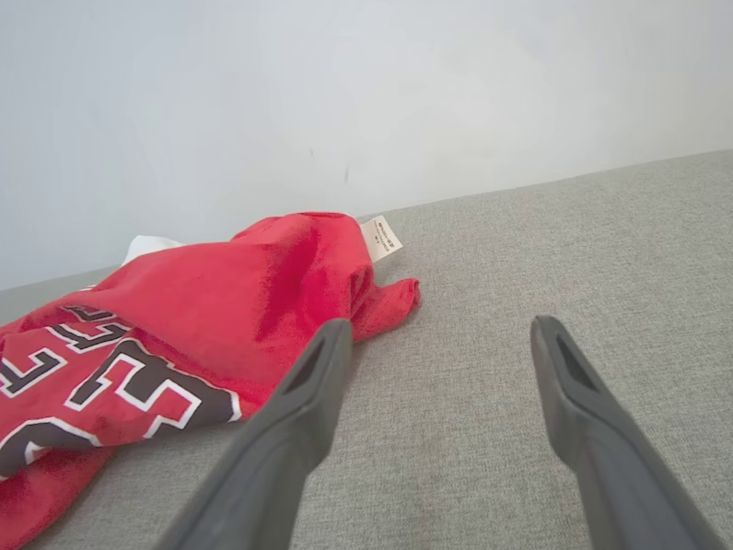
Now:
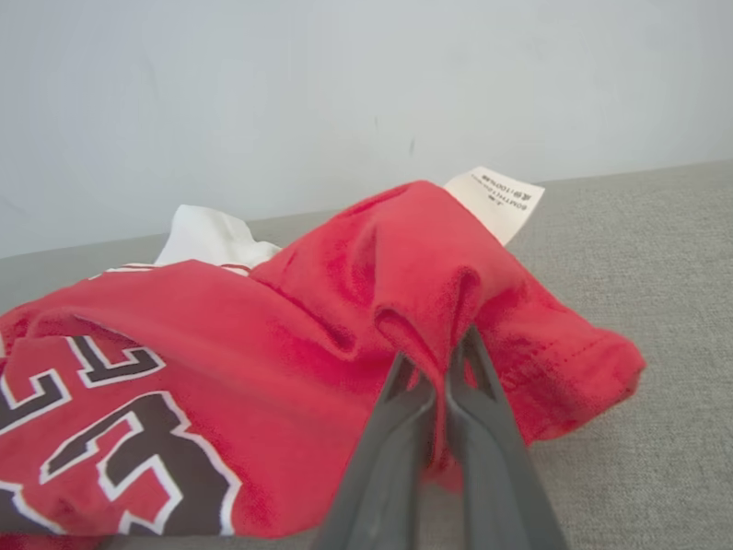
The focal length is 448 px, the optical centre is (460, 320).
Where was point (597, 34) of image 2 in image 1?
[495, 74]
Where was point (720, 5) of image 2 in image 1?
[593, 46]
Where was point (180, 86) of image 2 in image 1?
[128, 131]
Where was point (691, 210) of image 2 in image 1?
[562, 210]
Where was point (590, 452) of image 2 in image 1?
[462, 377]
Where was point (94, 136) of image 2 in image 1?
[46, 180]
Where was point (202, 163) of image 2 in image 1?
[151, 200]
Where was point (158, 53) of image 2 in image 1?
[108, 103]
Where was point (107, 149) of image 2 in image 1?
[59, 192]
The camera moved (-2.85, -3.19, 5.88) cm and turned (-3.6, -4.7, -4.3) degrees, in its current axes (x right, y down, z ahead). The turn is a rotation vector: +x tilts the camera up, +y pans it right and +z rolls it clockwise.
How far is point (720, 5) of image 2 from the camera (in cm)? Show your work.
In image 1: (593, 46)
Lens distortion: too large to triangulate
Depth: about 40.2 cm
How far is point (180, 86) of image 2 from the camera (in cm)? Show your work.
In image 1: (128, 131)
Lens distortion: too large to triangulate
Depth: about 48.7 cm
